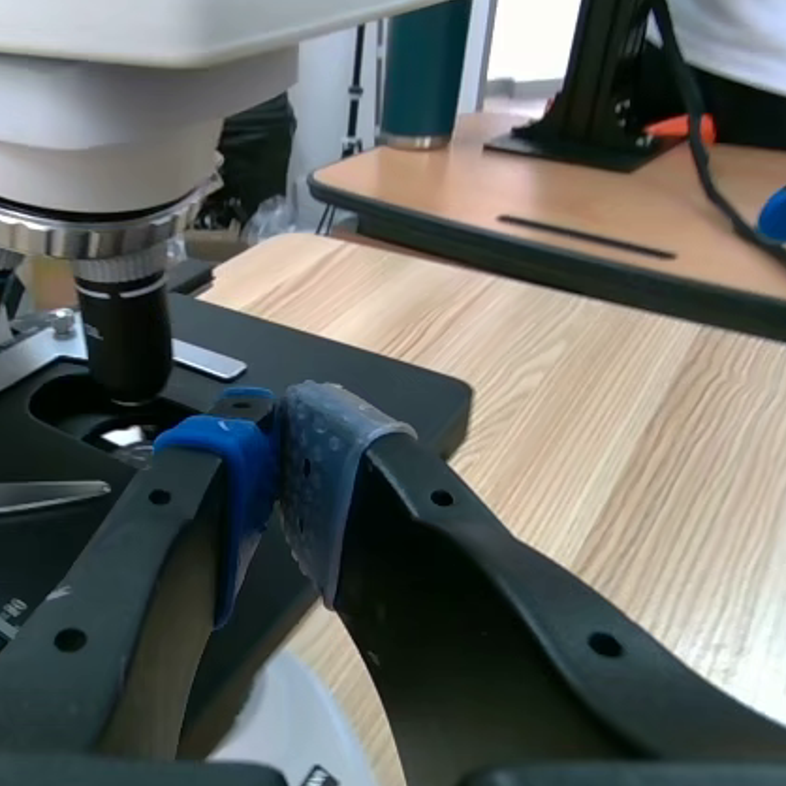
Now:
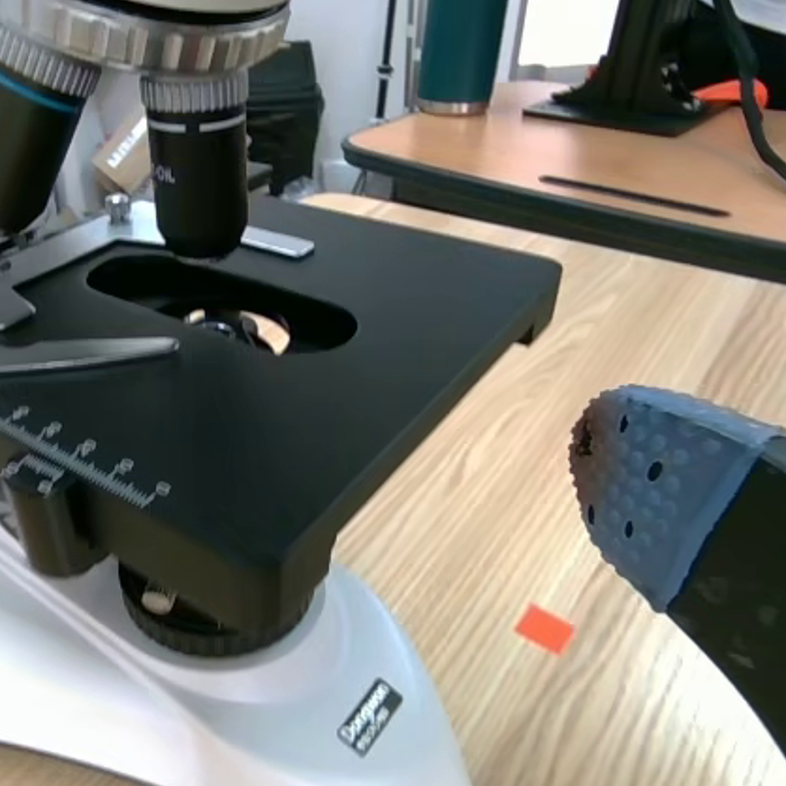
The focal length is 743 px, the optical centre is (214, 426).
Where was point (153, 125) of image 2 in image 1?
[80, 290]
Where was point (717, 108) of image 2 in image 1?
[668, 143]
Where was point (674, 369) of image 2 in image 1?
[620, 416]
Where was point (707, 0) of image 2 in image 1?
[657, 40]
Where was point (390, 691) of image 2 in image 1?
[327, 776]
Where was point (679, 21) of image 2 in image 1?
[631, 56]
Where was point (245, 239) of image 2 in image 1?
[179, 363]
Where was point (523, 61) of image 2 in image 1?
[493, 76]
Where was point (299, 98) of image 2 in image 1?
[271, 118]
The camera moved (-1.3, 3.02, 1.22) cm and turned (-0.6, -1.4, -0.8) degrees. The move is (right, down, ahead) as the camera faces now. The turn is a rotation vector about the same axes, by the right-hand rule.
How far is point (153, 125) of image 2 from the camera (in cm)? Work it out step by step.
Match in image 1: (80, 290)
Lens distortion: small
Without the rotation = (80, 290) rotated by (0.6, 1.4, 0.8) degrees = (100, 281)
Shift in y = 281 - 125 = 156 px
Pixels from centre = 281 - 426 = -145 px
Depth = (focal length × move down - pixels from centre × move ahead) / shift = (743 × 3.02 - (-145) × 1.22) / 156 = (2243.86 - (-176.9)) / 156 = 2420.76 / 156 = 15.5 cm
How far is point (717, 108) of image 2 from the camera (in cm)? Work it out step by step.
Match in image 1: (668, 143)
Lens distortion: too large to triangulate
Depth ≈ 90.1 cm
